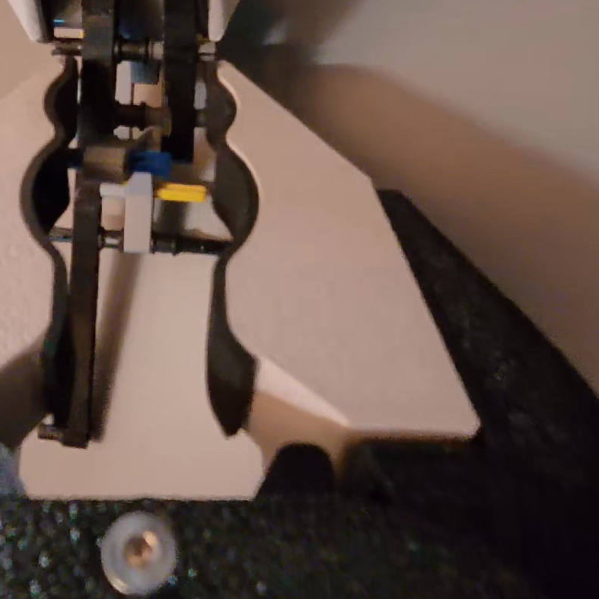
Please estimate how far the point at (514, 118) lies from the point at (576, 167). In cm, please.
1.7 centimeters
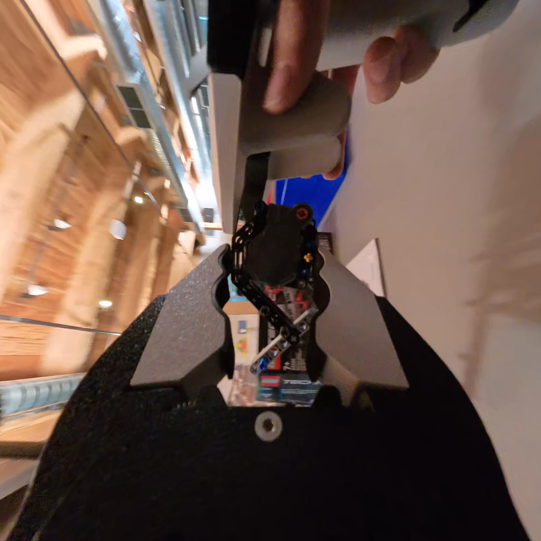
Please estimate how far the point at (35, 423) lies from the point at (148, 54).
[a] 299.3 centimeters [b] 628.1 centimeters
[b] 628.1 centimeters
